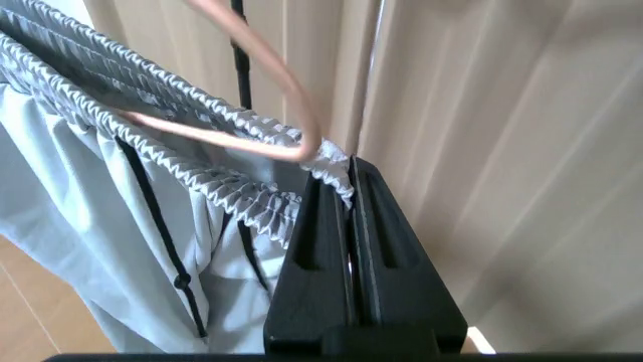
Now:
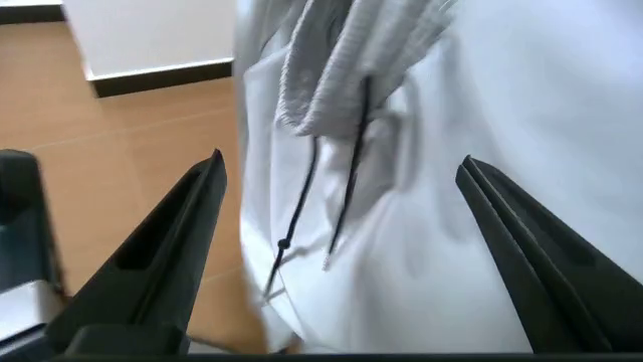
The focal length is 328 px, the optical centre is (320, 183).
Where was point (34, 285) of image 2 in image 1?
out of view
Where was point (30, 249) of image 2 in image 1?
out of view
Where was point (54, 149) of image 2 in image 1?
out of view
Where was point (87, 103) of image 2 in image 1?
out of view
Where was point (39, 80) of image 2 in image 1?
out of view
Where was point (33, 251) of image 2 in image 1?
out of view
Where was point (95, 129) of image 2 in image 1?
out of view
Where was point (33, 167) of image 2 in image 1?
out of view
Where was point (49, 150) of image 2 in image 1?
out of view
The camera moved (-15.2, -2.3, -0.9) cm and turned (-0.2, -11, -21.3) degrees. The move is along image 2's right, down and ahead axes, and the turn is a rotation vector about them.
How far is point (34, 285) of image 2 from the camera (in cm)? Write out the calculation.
In image 1: out of view, so can't triangulate
Estimated depth ~ 32.7 cm
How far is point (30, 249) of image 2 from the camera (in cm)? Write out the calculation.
In image 1: out of view, so can't triangulate
Estimated depth ~ 35.0 cm
